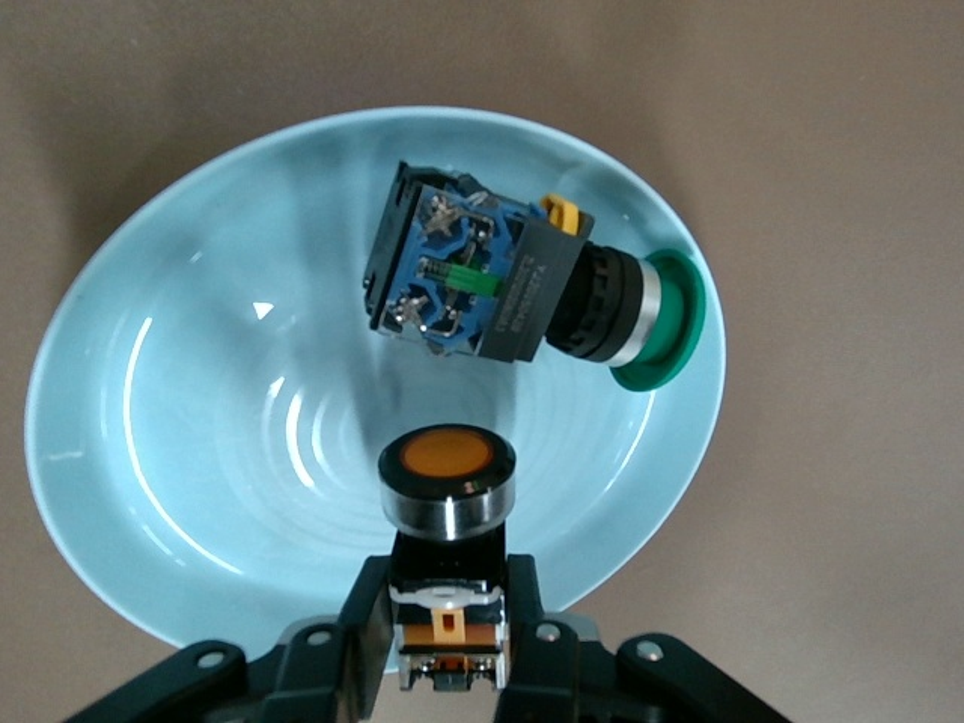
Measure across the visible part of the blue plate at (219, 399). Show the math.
Real span ≈ 17.0 cm
Opposite edges: (26, 425), (722, 321)
Span in the image = √((722 - 26)² + (425 - 321)²) = 704 px
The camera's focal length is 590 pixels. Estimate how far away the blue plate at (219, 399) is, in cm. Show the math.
Depth = focal length · real span / span in the image = 590 · 17.0 / 704 = 14.2 cm
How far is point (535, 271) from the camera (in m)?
0.12
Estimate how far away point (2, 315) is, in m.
0.13
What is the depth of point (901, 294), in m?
0.21
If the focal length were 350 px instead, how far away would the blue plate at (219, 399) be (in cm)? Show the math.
Depth = focal length · real span / span in the image = 350 · 17.0 / 704 = 8.5 cm
